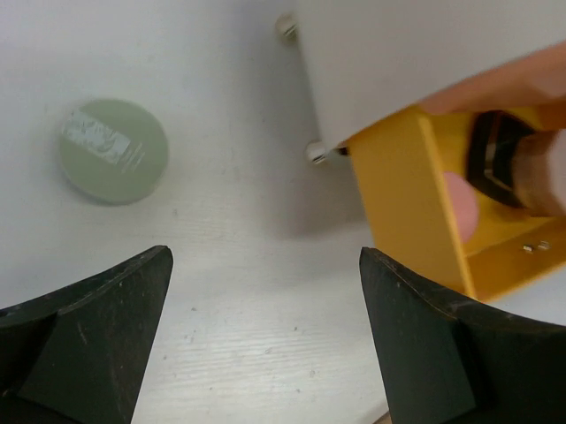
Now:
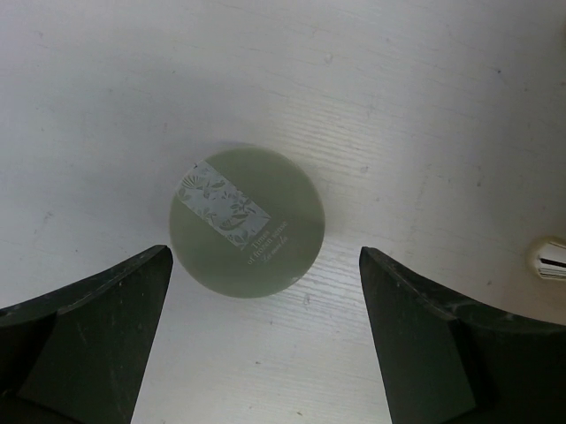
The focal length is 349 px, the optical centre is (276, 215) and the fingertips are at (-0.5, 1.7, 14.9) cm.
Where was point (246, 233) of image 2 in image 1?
[116, 153]
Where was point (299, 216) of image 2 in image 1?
[150, 137]
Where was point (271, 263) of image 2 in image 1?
[137, 171]
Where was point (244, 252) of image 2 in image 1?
[117, 166]
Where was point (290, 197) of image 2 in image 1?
[141, 126]
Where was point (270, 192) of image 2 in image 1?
[127, 124]
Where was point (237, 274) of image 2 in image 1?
[115, 182]
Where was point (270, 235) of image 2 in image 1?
[132, 152]
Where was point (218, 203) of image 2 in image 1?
[93, 135]
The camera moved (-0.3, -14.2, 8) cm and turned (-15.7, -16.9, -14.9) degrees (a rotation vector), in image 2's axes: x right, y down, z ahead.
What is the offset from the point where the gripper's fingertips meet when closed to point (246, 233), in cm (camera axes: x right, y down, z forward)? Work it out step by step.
Same point in image 1: (116, 153)
Lens distortion: small
Corrected for the turn = (116, 153) rotated by (15.7, 16.9, 14.9) degrees = (252, 29)
Shift in y = 29 - 233 = -204 px
Pixels from centre = 29 - 215 = -186 px
Depth = (focal length * move down - pixels from centre * move ahead) / shift = (349 * (-14.2) - (-186) * 8) / (-204) = (-4955.8 - (-1488)) / (-204) = -3467.8 / (-204) = 17.0 cm
Right of the camera = (x - centre x) * depth / focal length = (246 - 276) * 17.0 / 349 = -1.5 cm
Down from the camera = (y - centre y) * depth / focal length = (233 - 215) * 17.0 / 349 = 0.9 cm
Offset = (right, down, depth) - fingertips = (-1.5, 0.9, 17.0) - (-0.5, 1.7, 14.9) = (-1.0, -0.8, 2.1) cm
Would closing now pinch that exact spot? no
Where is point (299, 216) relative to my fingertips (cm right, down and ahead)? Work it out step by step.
Same point in image 1: (150, 137)
Lens distortion: small
Corrected for the turn = (150, 137) rotated by (15.7, 16.9, 14.9) degrees = (288, 16)
Shift in y = 16 - 216 = -200 px
Pixels from centre = 16 - 215 = -199 px
Depth = (focal length * move down - pixels from centre * move ahead) / shift = (349 * (-14.2) - (-199) * 8) / (-200) = (-4955.8 - (-1592)) / (-200) = -3363.8 / (-200) = 16.8 cm
Right of the camera = (x - centre x) * depth / focal length = (299 - 276) * 16.8 / 349 = 1.1 cm
Down from the camera = (y - centre y) * depth / focal length = (216 - 215) * 16.8 / 349 = 0.0 cm
Offset = (right, down, depth) - fingertips = (1.1, 0.0, 16.8) - (-0.5, 1.7, 14.9) = (1.6, -1.7, 1.9) cm
Would closing now pinch that exact spot? no
